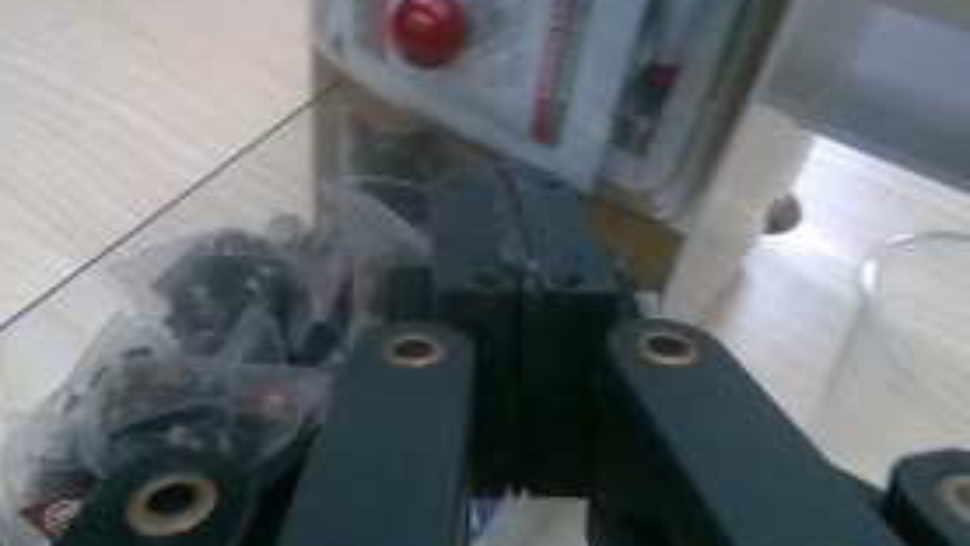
If a cursor that belongs on the sachets at x=208, y=337 sat on the red knob at x=428, y=26 instead, which way would it be off, right or left? right
Would denying that the sachets at x=208, y=337 is to the right of the red knob at x=428, y=26 be a mistake? no
